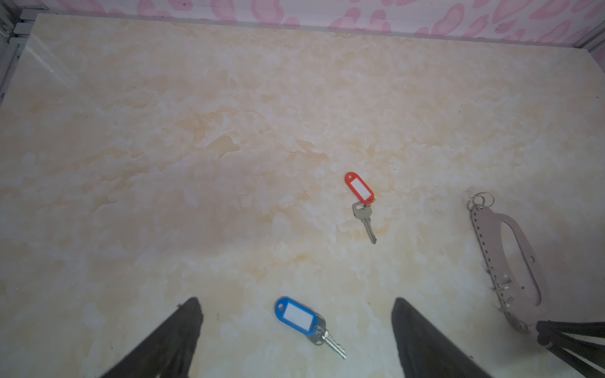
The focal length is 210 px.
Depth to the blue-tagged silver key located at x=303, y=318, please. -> 22.5 centimetres.
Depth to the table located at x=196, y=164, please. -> 27.2 centimetres.
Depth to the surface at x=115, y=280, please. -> 21.8 centimetres.
